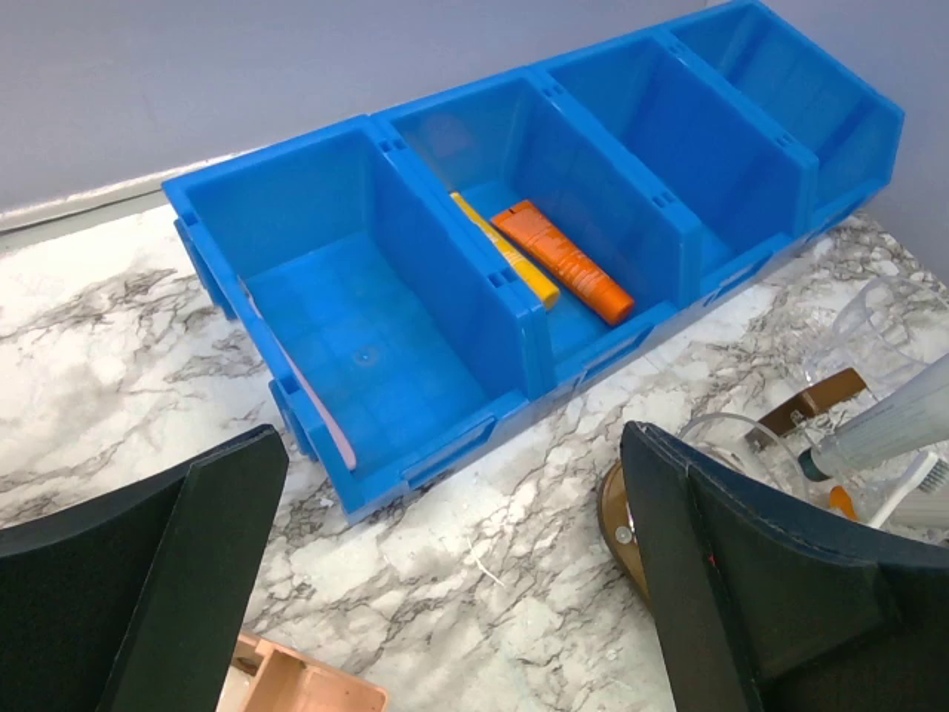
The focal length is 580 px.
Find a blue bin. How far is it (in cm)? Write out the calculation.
Position in the image: (371, 341)
Edge pixels: (487, 78), (636, 350)
Span in the image = sqrt((636 - 487)^2 + (350 - 78)^2) = 310 px
Actual span ≈ 25.0 cm
Distance from the camera = focal length * actual span / span in the image = 580 * 25.0 / 310 = 46.8 cm
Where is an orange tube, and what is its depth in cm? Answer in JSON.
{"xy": [564, 260], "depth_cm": 50.3}
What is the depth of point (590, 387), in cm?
47.3
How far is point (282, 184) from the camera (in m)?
0.417
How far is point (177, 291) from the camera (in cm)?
46.1
